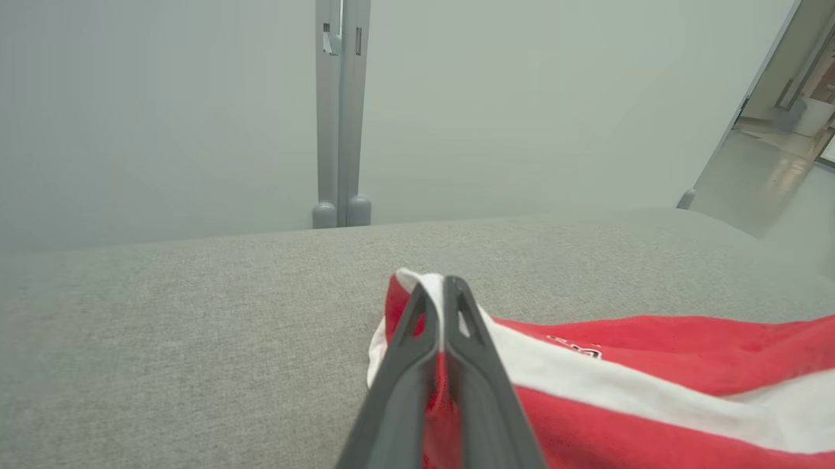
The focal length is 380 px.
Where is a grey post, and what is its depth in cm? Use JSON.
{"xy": [342, 118], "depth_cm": 58.4}
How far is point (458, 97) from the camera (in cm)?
63.9
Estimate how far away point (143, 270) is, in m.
0.26
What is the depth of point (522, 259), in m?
0.34
